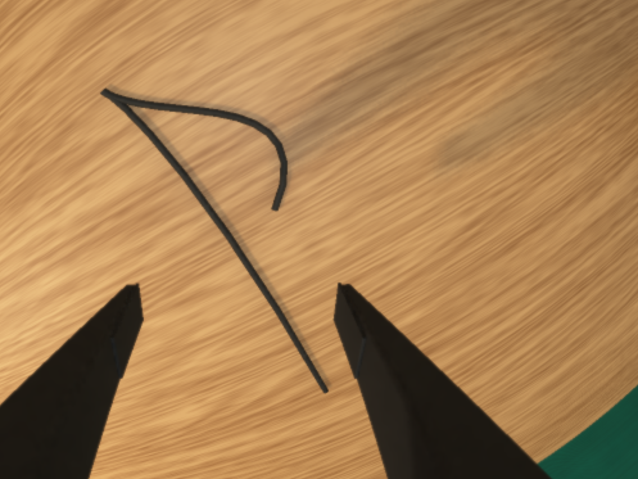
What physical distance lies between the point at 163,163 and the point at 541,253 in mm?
214

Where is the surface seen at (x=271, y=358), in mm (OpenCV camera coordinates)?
(-24, 64, 208)

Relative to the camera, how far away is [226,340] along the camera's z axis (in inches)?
7.85

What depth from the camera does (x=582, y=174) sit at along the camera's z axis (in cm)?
20.5

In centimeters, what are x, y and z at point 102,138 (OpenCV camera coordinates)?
(-9.4, -4.5, 15.3)

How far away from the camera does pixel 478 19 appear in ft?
0.541

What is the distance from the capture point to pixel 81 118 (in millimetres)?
148

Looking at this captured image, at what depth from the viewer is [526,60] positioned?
17.6 cm

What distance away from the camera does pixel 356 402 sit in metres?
0.230

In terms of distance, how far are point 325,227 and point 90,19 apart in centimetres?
14.3

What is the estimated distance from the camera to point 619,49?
0.184 meters

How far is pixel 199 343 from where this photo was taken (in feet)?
0.648

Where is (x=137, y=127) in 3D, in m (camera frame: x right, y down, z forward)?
(-0.077, -0.048, 0.155)

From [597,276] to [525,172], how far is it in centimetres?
11.2

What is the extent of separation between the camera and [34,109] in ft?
0.464
